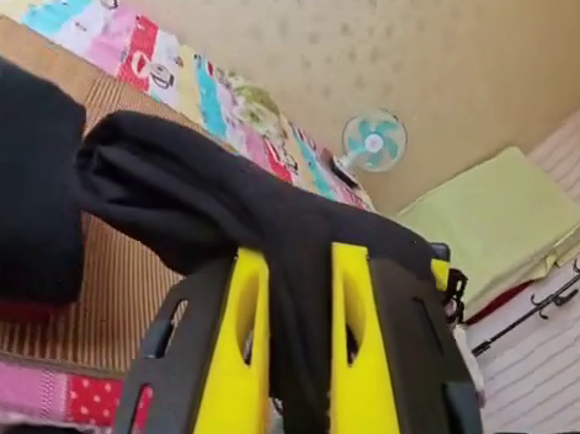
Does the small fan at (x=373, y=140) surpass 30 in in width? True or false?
false
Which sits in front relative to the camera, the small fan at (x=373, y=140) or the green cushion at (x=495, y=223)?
small fan
